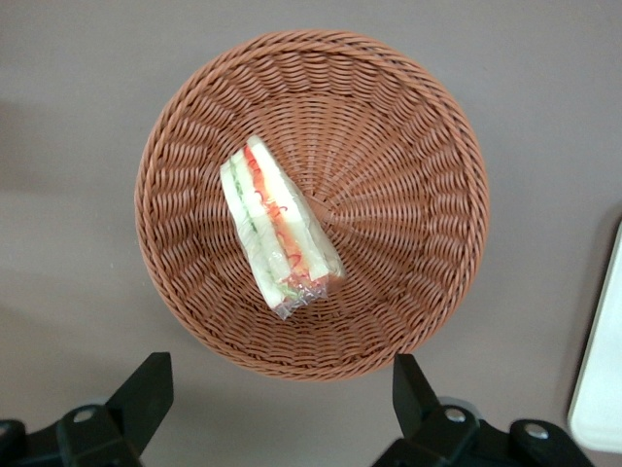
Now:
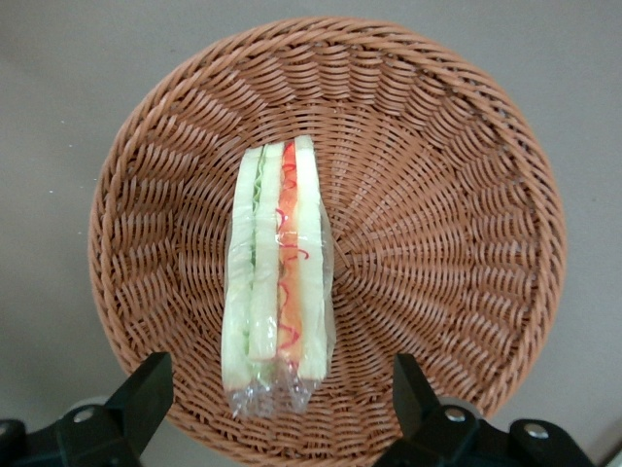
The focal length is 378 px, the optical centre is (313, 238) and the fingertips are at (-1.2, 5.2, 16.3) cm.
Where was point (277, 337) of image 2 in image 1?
[289, 263]
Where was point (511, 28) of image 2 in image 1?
out of view
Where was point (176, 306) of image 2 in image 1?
[230, 299]
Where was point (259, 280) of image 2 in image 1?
[261, 236]
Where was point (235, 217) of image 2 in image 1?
[232, 210]
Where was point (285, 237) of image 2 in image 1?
[268, 205]
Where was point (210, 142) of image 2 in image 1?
[195, 175]
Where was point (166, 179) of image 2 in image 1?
[179, 214]
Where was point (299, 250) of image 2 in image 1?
[280, 207]
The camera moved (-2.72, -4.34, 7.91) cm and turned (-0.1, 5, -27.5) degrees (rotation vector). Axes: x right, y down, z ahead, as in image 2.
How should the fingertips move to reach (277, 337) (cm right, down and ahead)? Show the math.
Match in image 1: (289, 263)
Lens distortion: small
With the camera's turn undone = (289, 263) rotated by (0.1, -5, 27.5) degrees = (248, 241)
Shift in y = 241 - 337 = -96 px
Pixels from centre = 241 - 238 = 3 px
Depth = (focal length × move down - pixels from centre × move ahead) / shift = (378 × (-4.34) - 3 × 7.91) / (-96) = (-1640.52 - 23.73) / (-96) = -1664.25 / (-96) = 17.3 cm
Right of the camera = (x - centre x) × depth / focal length = (277 - 313) × 17.3 / 378 = -1.6 cm
Down from the camera = (y - centre y) × depth / focal length = (337 - 238) × 17.3 / 378 = 4.5 cm
Offset = (right, down, depth) - fingertips = (-1.6, 4.5, 17.3) - (-1.2, 5.2, 16.3) = (-0.4, -0.7, 1.0) cm
Between the fingers? maybe
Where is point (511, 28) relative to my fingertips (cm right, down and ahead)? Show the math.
Match in image 1: out of view, so can't triangulate
Depth by eye ≈ 25.5 cm
Right of the camera ≈ 13.5 cm
Down from the camera ≈ -14.3 cm
Offset = (right, down, depth) - fingertips = (13.5, -14.3, 25.5) - (-1.2, 5.2, 16.3) = (14.7, -19.5, 9.2) cm
Between the fingers? no
